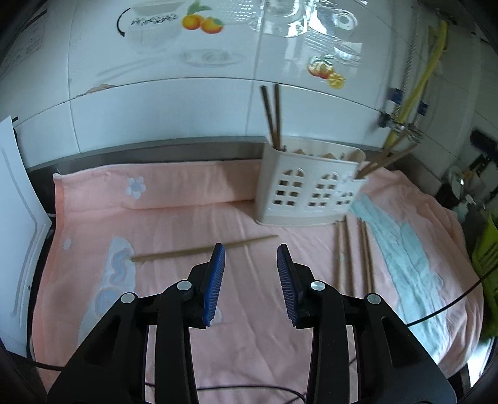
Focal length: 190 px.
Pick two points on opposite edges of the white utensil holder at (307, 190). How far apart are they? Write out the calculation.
True size ≈ 15.4 cm
Opposite edges: (305, 225), (318, 140)
Apparent size = √((318 − 305)² + (225 − 140)²) = 86 px
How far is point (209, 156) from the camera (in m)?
0.322
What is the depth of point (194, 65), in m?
0.234
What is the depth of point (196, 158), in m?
0.316
